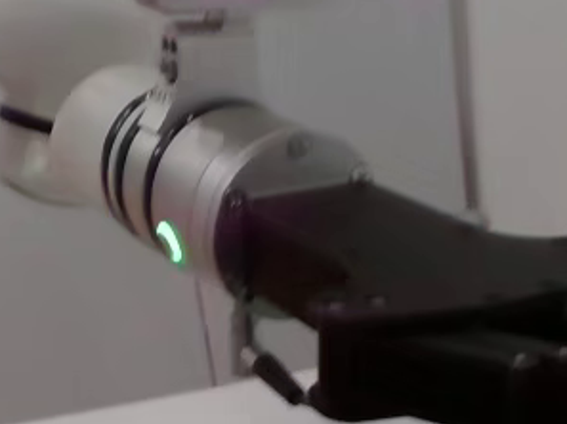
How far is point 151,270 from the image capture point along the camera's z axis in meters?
1.543

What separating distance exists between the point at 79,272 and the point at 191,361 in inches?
7.85

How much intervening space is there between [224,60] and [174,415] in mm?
384

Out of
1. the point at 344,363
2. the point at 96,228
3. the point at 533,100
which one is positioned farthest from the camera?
the point at 96,228

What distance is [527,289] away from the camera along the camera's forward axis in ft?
0.853

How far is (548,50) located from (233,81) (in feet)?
2.643

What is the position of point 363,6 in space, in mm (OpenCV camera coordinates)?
(99, -254, 1436)

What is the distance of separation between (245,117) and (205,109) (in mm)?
18

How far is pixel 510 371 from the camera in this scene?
22.7 cm

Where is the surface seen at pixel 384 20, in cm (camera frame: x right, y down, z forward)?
(12.6, -23.8, 144.3)

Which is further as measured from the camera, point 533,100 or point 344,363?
point 533,100

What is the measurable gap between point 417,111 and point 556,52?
38.3cm

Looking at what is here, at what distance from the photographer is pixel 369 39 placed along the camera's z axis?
57.11 inches

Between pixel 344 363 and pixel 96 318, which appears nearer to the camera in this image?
pixel 344 363

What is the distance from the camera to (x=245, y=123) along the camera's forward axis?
0.370 meters

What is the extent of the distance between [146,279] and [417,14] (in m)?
0.497

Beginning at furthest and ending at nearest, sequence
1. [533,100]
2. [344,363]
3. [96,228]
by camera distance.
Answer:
[96,228]
[533,100]
[344,363]

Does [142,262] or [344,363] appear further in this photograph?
[142,262]

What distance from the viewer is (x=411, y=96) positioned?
1.478m

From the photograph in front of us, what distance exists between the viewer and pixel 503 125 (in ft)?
4.404

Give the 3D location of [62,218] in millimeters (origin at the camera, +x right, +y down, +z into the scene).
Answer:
(-287, 9, 1515)

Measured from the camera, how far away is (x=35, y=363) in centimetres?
158.7

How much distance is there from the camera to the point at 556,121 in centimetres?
115.9
